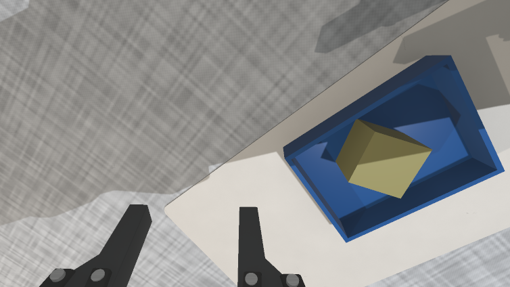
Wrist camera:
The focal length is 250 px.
(1) How far does the block sit from the gripper fingertips?
a) 14 cm
b) 8 cm
Solution: a
(2) From fingertips to the tray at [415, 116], what's the distance?
a) 32 cm
b) 19 cm
Solution: b
(3) Looking down the gripper's axis, how far ahead of the tips is the surface at [275, 139]?
a) 11 cm
b) 21 cm
Solution: a
(4) Checking: how far is the surface at [290, 34] from my camera right now?
a) 11 cm
b) 6 cm
c) 35 cm
d) 20 cm
Solution: d
(5) How far should I advance the hand so its fingertips are level with the surface at [1, 247]?
a) 11 cm
b) 3 cm
c) 20 cm
d) 6 cm
Solution: a
(6) For alignment with the surface at [275, 139], what lateral step should the arm take?
a) right 5 cm
b) left 5 cm
Solution: a
(7) How far do I shift left or right to line up with the surface at [290, 34]?
a) left 6 cm
b) right 6 cm
Solution: b
